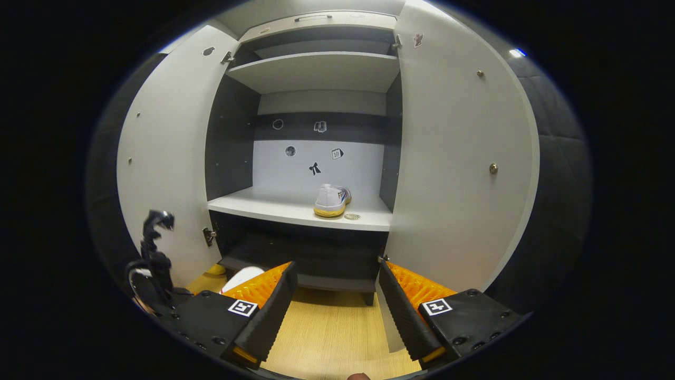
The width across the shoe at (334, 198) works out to sixty-four millimetres.
